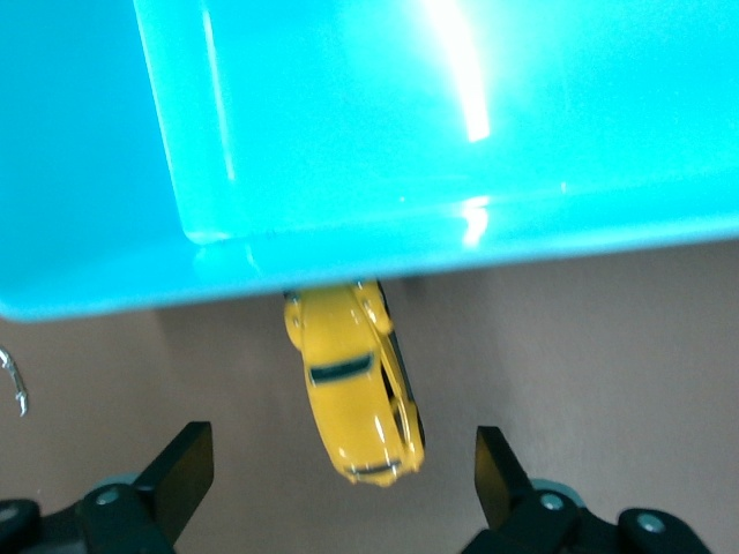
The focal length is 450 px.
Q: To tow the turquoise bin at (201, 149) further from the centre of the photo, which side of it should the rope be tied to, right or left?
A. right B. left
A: B
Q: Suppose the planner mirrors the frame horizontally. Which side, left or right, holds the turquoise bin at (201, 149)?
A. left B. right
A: B
